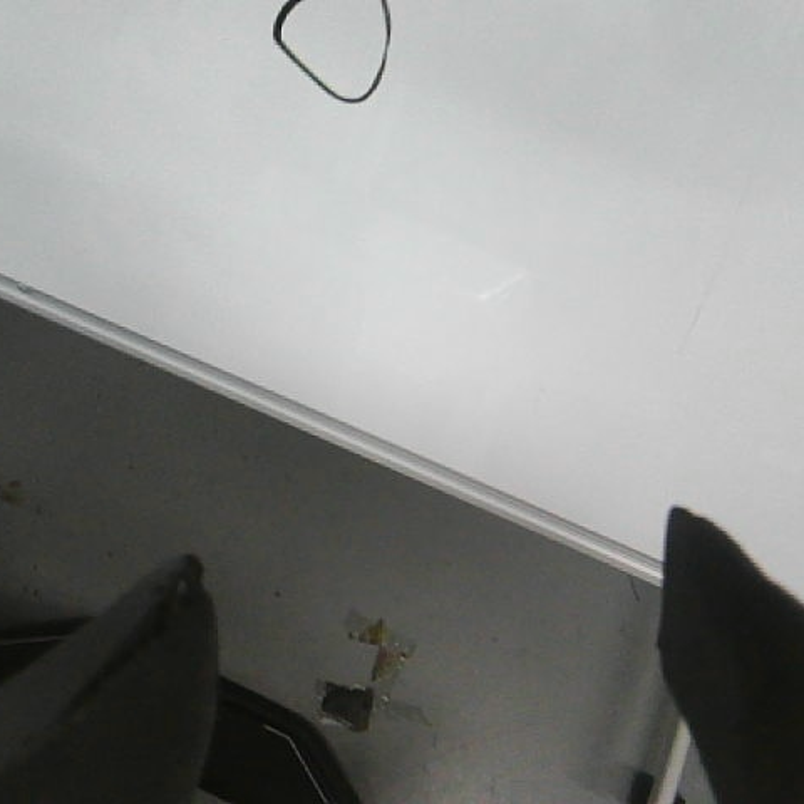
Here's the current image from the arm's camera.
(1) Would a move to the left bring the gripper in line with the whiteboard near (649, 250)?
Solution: No.
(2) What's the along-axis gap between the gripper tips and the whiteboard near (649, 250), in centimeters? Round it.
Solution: 26 cm.
